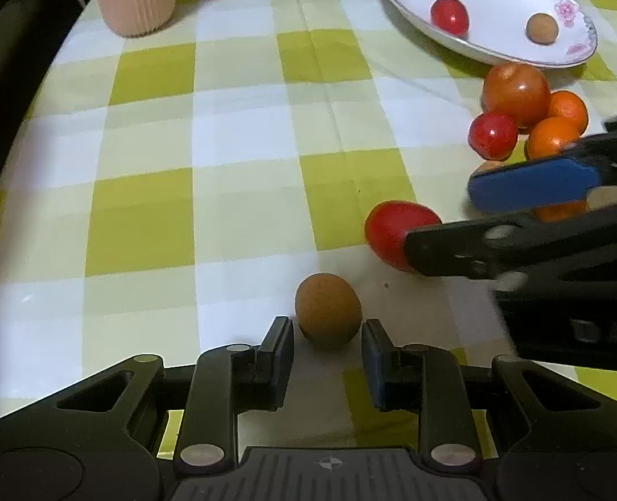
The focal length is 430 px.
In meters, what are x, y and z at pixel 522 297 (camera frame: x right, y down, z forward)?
(0.044, 0.010, 0.081)

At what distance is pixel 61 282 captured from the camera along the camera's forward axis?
18.1cm

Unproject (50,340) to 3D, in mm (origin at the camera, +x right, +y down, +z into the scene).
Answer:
(-119, 42, 168)

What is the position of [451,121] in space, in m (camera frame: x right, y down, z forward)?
(0.087, -0.079, 0.242)

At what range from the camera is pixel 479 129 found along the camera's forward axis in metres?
0.218

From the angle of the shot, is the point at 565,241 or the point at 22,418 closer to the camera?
the point at 22,418

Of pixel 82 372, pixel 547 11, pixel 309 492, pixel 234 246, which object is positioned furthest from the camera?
pixel 547 11

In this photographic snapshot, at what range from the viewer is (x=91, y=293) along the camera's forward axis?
0.181 metres

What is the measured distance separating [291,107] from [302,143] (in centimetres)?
2.9

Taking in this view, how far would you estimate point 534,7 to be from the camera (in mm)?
293

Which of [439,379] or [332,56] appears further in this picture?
[332,56]

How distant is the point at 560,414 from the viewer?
0.065 meters

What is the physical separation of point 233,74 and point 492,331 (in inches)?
8.34

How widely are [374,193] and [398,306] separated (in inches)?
2.43

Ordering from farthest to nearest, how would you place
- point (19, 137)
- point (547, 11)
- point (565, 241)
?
point (547, 11) → point (19, 137) → point (565, 241)

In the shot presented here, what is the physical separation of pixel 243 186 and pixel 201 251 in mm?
41

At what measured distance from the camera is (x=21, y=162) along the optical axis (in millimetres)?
211

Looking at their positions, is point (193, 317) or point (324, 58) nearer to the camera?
point (193, 317)

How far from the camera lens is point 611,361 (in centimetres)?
6.6

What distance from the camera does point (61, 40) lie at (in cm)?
27.9

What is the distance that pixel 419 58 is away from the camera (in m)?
0.267

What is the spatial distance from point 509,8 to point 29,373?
1.388 ft

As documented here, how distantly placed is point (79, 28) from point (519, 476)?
37.6cm
